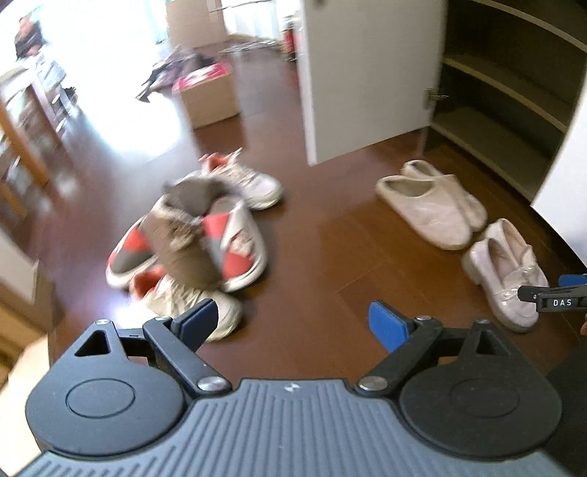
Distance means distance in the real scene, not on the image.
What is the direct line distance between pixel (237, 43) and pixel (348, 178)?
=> Just about 225.5 centimeters.
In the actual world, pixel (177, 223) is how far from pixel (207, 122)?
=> Roughly 69.9 centimeters.
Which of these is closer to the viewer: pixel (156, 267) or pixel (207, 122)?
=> Pixel (156, 267), by the look of it.
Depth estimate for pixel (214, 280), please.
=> About 50.0 centimeters.
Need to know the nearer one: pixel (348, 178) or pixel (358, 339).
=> Should be pixel (358, 339).
